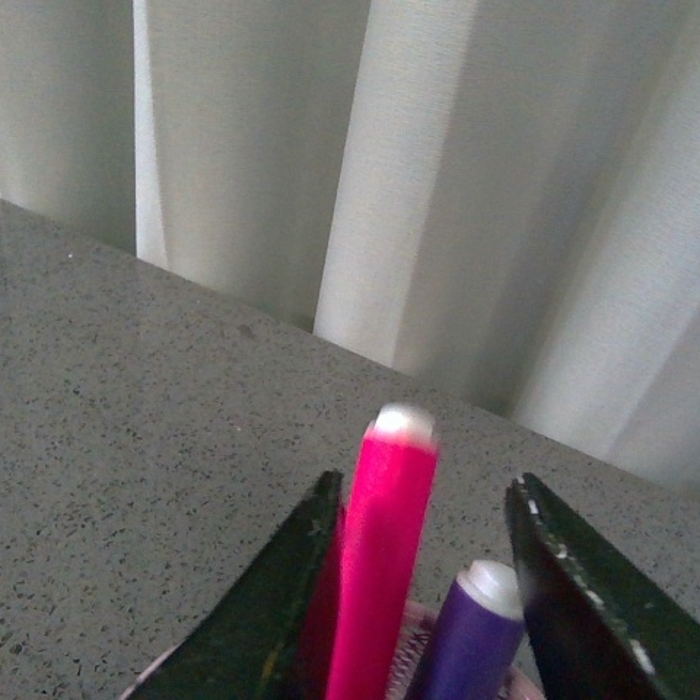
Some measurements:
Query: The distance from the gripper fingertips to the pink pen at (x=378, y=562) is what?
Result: 15 millimeters
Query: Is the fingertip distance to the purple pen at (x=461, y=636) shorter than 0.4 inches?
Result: no
